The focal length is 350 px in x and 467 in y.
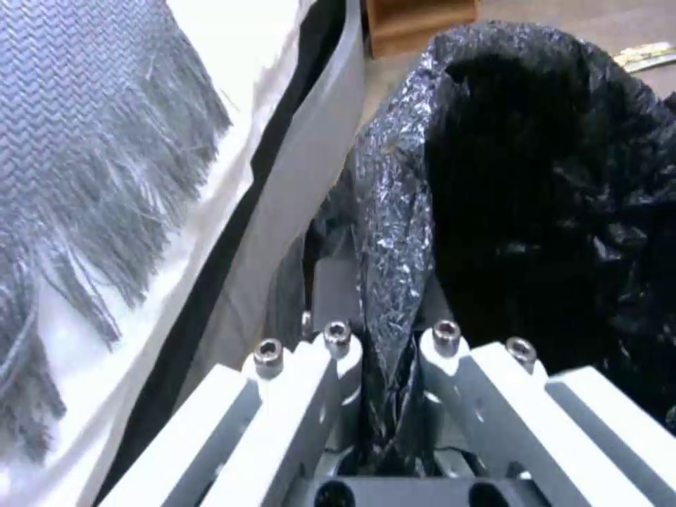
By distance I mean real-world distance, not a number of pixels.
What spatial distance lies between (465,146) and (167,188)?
0.280 metres

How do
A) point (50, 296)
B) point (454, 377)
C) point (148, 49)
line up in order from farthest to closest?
point (148, 49)
point (50, 296)
point (454, 377)

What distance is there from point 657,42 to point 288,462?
1376 mm

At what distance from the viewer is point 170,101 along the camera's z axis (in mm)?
332

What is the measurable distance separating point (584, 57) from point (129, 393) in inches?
14.35

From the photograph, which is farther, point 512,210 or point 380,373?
point 512,210

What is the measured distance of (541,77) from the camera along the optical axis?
5.76 inches

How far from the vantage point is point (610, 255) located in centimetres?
18.3

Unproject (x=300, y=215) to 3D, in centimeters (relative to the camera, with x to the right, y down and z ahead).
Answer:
(-8.6, -6.8, 82.4)

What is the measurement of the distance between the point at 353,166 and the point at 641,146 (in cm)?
14.4

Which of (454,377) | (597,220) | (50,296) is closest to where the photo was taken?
(454,377)

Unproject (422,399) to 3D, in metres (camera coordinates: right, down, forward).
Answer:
(0.023, 0.030, 0.092)

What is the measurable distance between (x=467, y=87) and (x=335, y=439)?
0.380 feet

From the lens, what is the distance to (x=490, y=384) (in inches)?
2.88

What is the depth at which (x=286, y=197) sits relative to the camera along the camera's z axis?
765 mm

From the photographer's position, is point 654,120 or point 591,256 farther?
point 591,256

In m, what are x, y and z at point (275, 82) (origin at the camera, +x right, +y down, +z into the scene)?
(-0.106, -0.222, 0.597)

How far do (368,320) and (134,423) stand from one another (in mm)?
366

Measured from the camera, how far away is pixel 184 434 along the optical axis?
0.228 feet

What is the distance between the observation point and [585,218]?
180mm

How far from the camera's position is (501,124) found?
159mm

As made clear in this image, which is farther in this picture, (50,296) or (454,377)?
(50,296)

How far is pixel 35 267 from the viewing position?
22.6 cm
